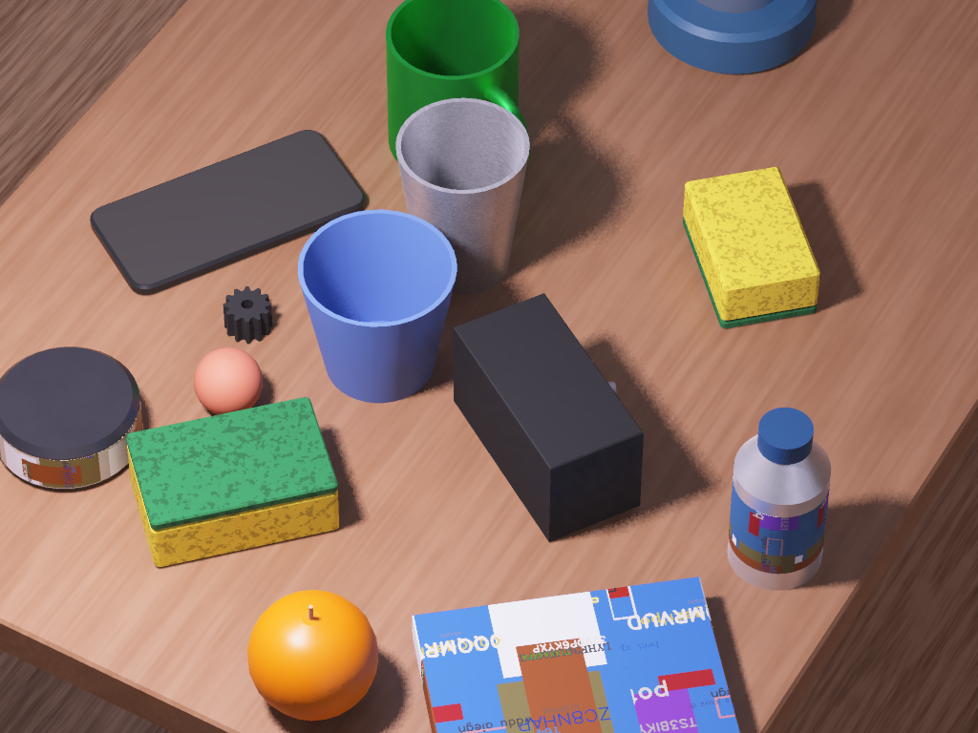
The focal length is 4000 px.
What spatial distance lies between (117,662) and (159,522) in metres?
0.08

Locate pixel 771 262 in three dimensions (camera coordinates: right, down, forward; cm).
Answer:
(16.6, -6.1, 234.5)

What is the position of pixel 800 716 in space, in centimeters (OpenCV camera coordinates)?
(23.0, 25.8, 294.4)

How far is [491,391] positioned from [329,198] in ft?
0.74

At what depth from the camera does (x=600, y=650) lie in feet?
7.14

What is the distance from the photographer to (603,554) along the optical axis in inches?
88.47

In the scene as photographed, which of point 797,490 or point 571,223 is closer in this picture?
point 797,490

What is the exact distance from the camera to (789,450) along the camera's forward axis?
7.079 feet

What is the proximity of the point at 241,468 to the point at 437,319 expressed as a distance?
0.14m

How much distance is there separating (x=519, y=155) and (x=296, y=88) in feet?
0.69

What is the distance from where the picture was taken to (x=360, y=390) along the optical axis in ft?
7.58

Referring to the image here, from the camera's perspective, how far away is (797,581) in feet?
7.31

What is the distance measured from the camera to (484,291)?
7.804ft

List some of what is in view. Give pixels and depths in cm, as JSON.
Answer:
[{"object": "cup", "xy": [377, 301], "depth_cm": 234.8}, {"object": "gear", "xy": [247, 315], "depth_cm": 233.9}]

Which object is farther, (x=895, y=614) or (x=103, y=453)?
(x=895, y=614)

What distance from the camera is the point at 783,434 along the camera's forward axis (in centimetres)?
216.3

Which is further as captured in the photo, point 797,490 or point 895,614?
point 895,614

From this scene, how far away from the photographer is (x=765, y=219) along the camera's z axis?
2.37m
